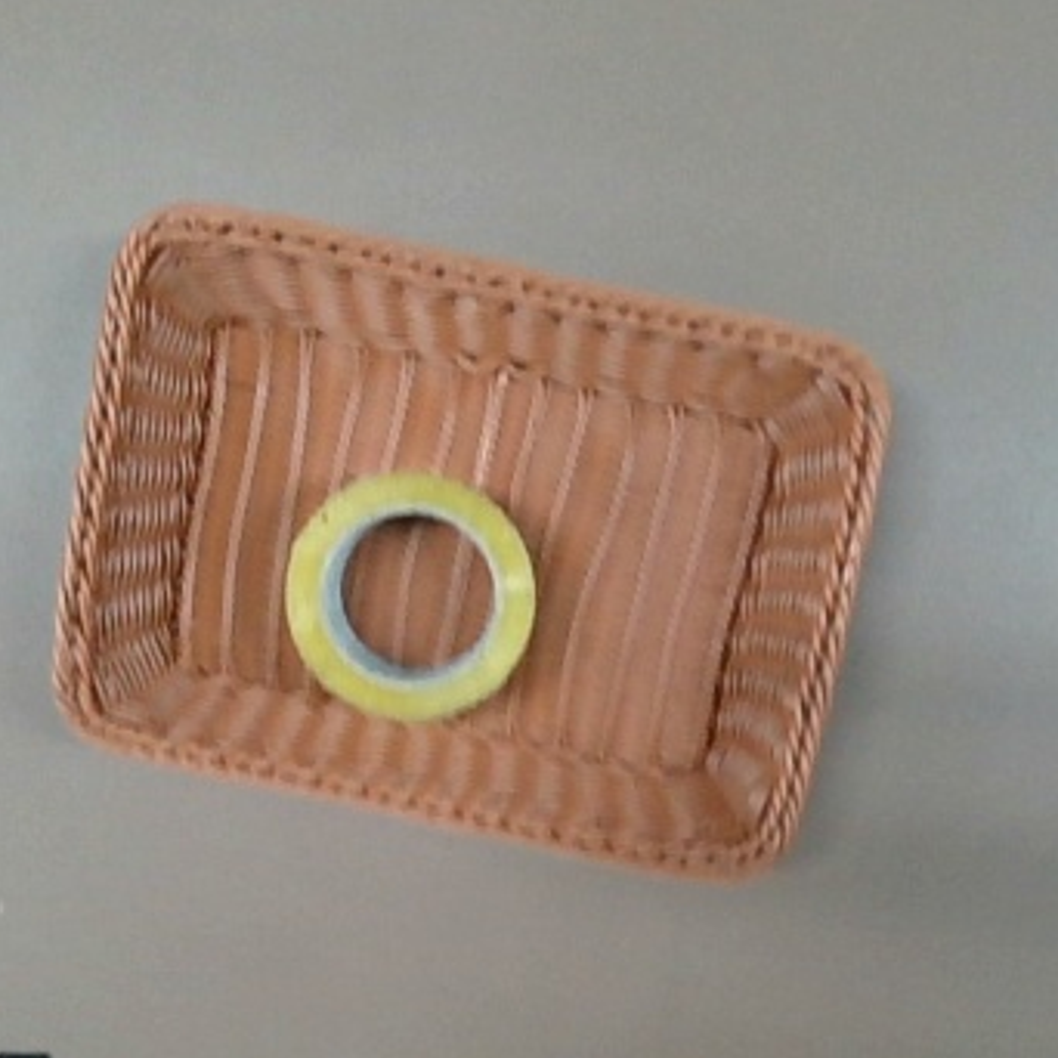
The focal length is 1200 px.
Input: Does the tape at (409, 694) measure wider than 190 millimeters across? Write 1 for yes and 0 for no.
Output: 0
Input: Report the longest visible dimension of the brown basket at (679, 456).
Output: Looks like 344 millimeters.
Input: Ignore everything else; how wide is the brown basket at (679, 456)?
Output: Approximately 243 millimeters.
